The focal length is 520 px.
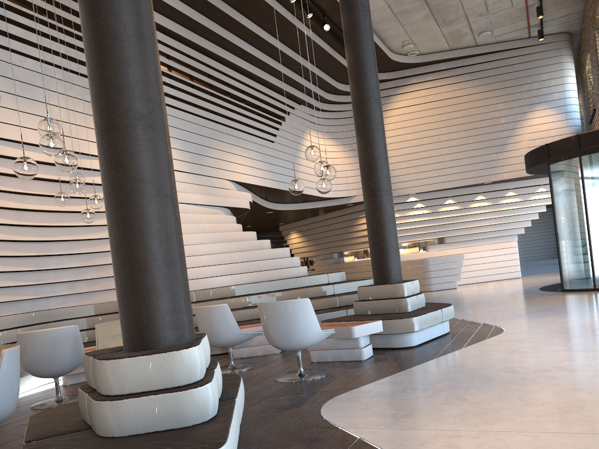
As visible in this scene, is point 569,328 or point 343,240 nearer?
point 569,328

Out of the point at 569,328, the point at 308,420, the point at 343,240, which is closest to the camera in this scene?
the point at 308,420

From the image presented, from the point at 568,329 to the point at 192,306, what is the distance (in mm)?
4886

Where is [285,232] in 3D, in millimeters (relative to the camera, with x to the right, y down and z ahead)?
(-502, 309, 18866)

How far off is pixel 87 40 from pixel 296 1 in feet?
27.3

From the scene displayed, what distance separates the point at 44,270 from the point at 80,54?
9.56ft

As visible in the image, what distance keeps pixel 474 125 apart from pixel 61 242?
1095 centimetres

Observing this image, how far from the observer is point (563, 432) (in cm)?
263

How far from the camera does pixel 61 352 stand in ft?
16.0

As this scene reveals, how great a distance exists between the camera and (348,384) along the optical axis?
434cm

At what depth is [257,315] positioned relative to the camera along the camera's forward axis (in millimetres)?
7561

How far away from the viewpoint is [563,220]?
9687mm

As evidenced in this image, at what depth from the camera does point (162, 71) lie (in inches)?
347

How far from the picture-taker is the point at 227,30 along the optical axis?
10095 millimetres

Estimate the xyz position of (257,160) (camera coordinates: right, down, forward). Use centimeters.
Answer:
(-88, -133, 1115)

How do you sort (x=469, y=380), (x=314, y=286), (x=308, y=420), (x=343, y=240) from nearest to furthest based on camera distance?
(x=308, y=420), (x=469, y=380), (x=314, y=286), (x=343, y=240)

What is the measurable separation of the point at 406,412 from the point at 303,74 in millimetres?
10607

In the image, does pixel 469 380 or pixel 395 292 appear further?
pixel 395 292

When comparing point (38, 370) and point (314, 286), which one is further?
point (314, 286)

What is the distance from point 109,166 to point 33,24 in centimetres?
501

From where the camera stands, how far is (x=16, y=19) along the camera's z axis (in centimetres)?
637

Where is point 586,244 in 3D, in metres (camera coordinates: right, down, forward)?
(5.08, 0.35, 9.33)

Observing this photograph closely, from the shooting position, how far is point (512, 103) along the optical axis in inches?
550
